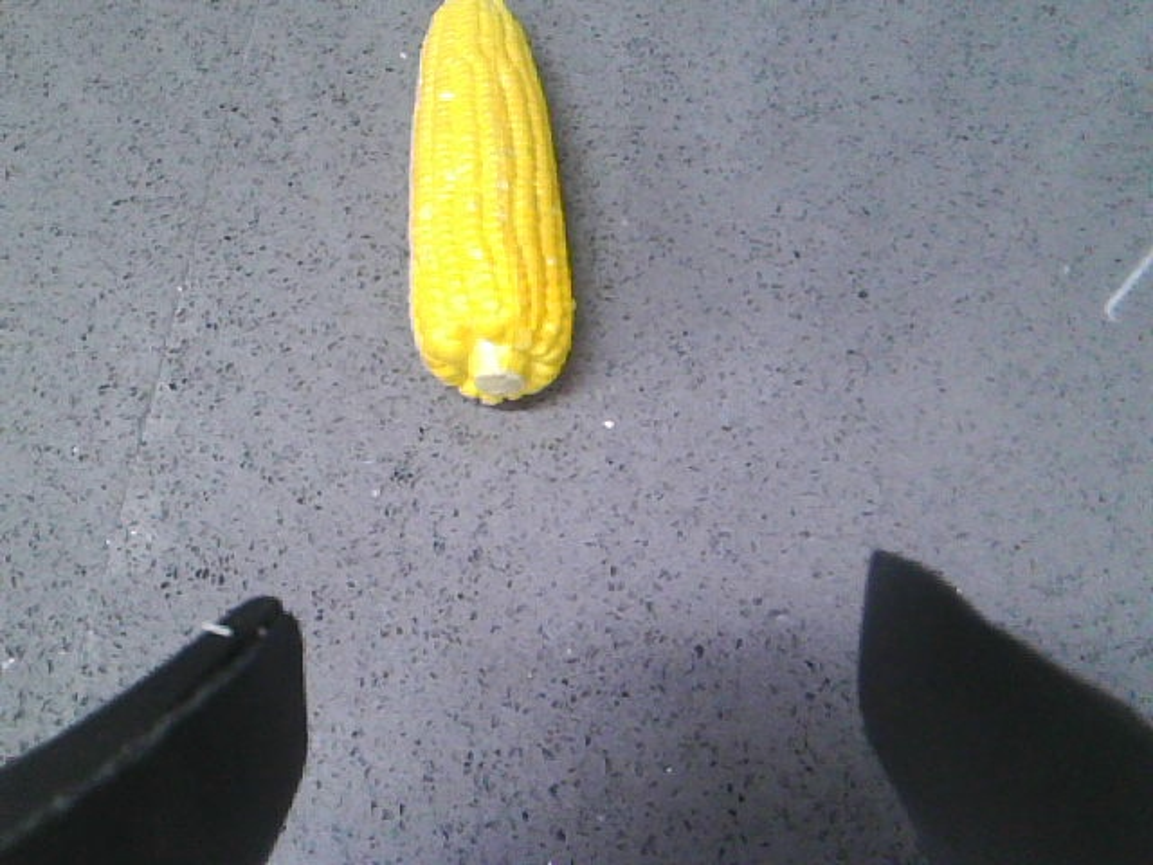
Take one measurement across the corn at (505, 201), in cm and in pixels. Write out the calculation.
Physical size ~ 4.7 cm
Edge pixels: (411, 201), (561, 201)
Size in the image = 561 - 411 = 150 px
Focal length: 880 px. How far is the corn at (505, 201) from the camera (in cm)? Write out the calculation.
Distance = focal length * physical size / size in the image = 880 * 4.7 / 150 = 27.6 cm
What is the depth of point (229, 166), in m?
0.335
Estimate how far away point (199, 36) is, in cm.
36.6
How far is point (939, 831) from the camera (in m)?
0.098
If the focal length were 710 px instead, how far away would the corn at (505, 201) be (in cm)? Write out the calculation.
Distance = focal length * physical size / size in the image = 710 * 4.7 / 150 = 22.2 cm
